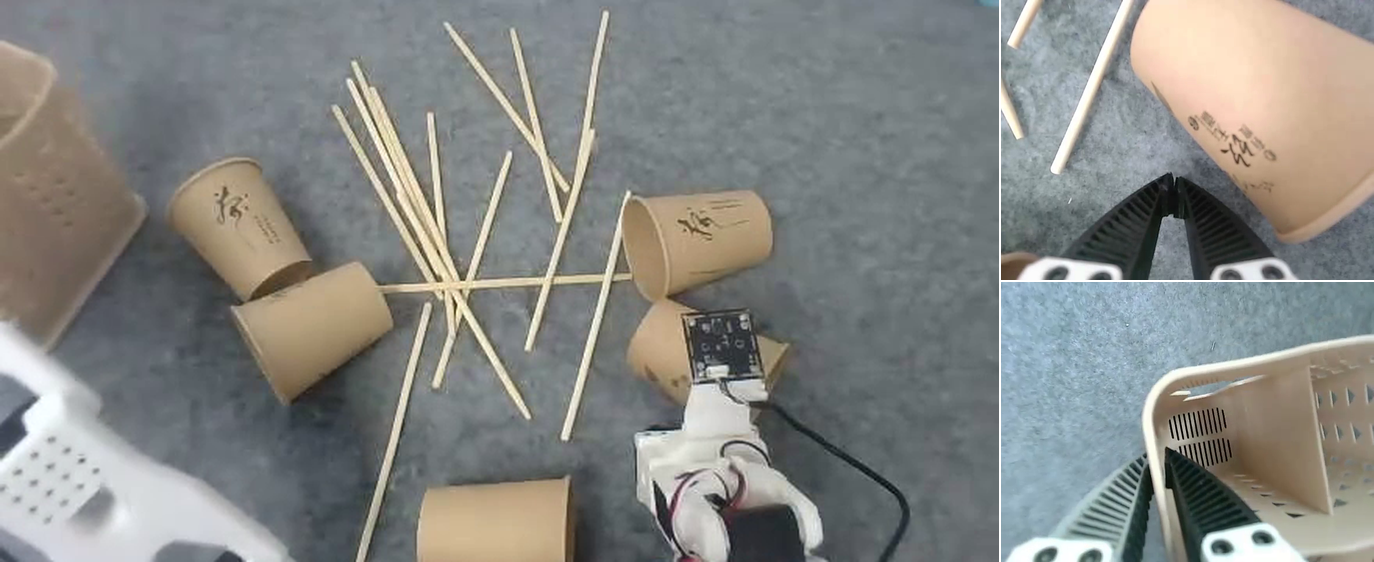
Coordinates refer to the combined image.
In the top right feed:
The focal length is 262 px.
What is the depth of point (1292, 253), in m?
0.128
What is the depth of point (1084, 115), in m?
0.138
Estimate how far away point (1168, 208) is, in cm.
11.7
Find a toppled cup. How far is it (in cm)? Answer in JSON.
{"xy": [1246, 92], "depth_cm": 7.7}
